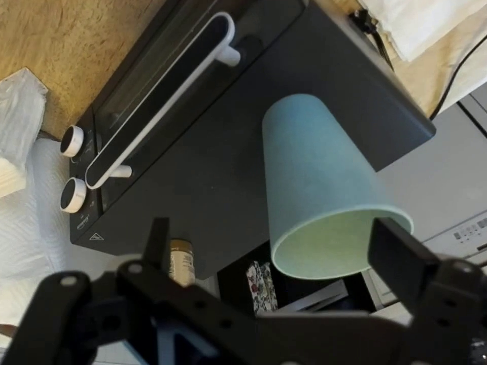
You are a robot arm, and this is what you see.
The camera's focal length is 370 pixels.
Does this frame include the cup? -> Yes.
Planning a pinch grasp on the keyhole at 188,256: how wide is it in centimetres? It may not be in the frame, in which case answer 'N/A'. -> N/A
